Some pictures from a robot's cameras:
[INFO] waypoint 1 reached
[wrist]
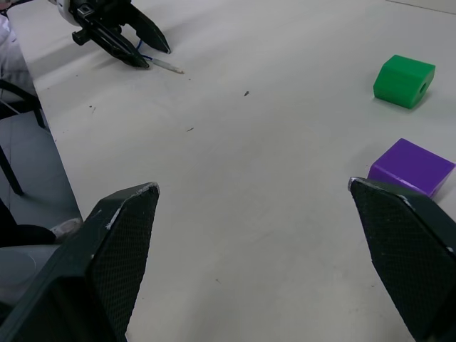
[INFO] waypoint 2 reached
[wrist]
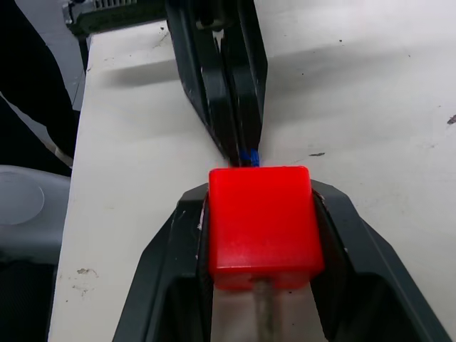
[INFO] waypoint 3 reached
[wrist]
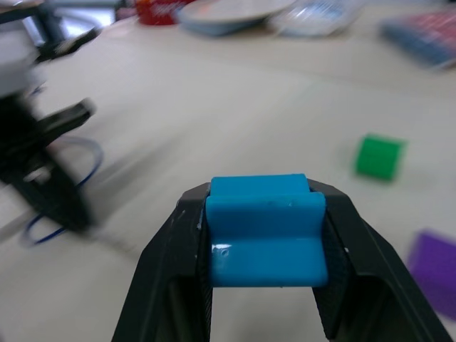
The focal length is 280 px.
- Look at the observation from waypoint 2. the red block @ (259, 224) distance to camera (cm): 7.3
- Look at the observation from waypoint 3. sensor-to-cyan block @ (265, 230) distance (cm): 7.2
